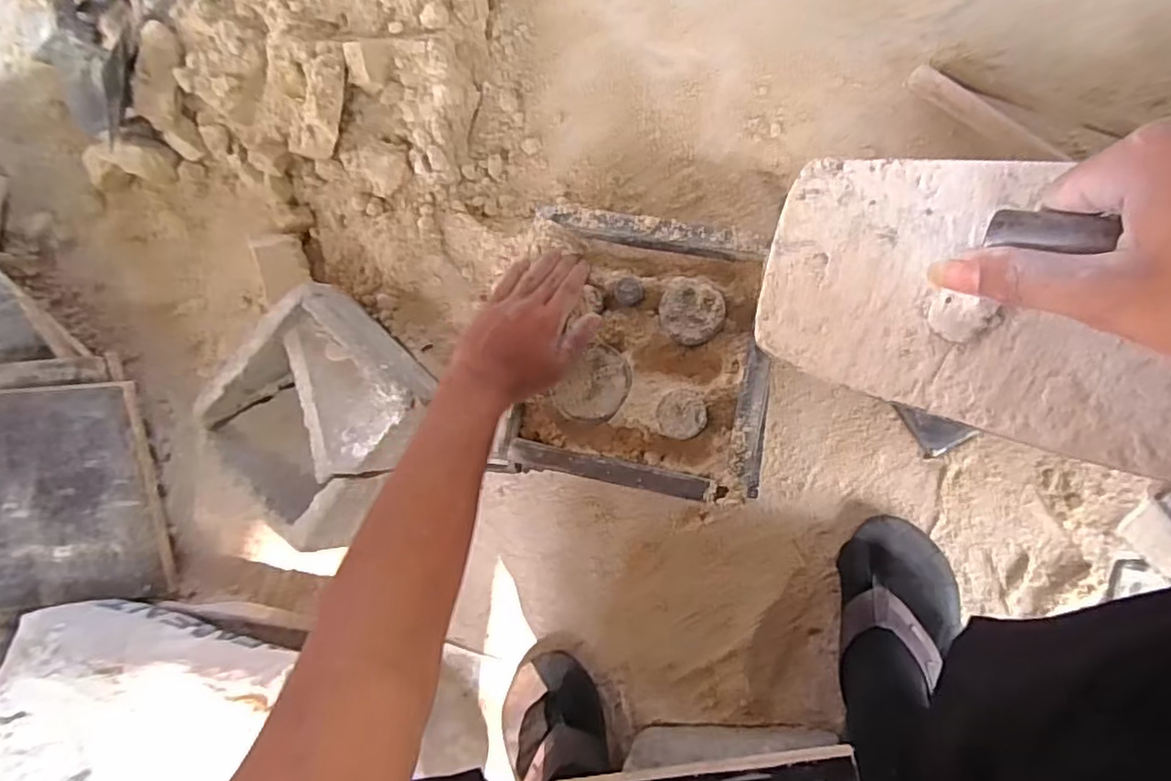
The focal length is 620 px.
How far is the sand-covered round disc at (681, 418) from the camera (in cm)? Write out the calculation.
Endpoints: (655, 415), (708, 415)
Actual size: about 4.7 cm
Size in pixels = 708 - 655 = 53 px
Distance from the camera = focal length * actual size / size in pixels = 620 * 4.7 / 53 = 55.0 cm
